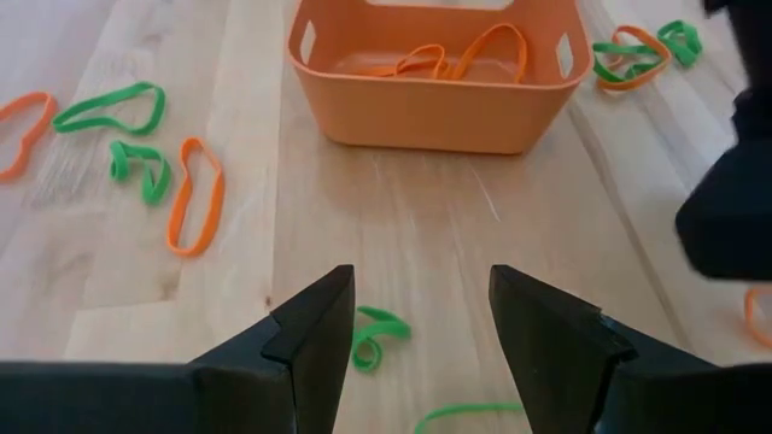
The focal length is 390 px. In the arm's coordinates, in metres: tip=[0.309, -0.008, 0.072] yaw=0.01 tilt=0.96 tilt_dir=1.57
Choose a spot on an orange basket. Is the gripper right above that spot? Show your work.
Orange basket: at (434, 97)
Going straight down, the gripper lands at: (411, 363)
Gap right in the picture ≈ 0.013 m
Gap up in the picture ≈ 0.110 m
Picture right, in the arm's axes = (cos(yaw), sin(yaw)) = (cos(0.01), sin(0.01)) = (1.000, 0.010)
Picture up, in the arm's axes = (-sin(yaw), cos(yaw)) = (-0.010, 1.000)
Move = gap right × picture right + gap up × picture up = 0.013 × (1.000, 0.010) + 0.110 × (-0.010, 1.000) = (0.012, 0.110) m
Goal = tip + move = (0.309, -0.008) + (0.012, 0.110) = (0.321, 0.102) m
Length of the move = √(0.012² + 0.110²) = 0.111 m
Lined up (within 0.02 m)? 0.111 ≥ 0.02, so no
